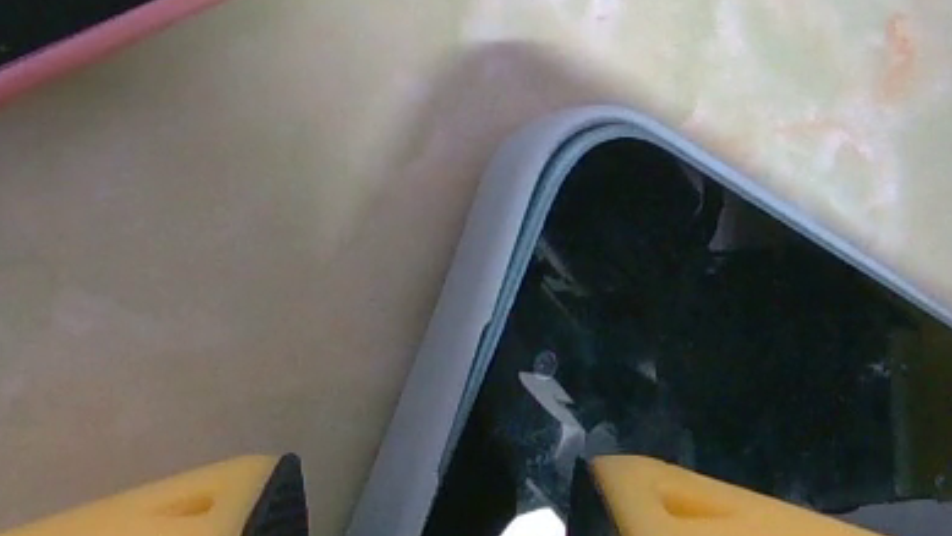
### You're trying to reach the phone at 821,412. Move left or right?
Right.

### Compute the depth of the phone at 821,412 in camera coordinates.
13.2 cm.

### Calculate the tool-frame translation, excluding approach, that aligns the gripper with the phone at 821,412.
Right 5.2 cm, down 2.4 cm.

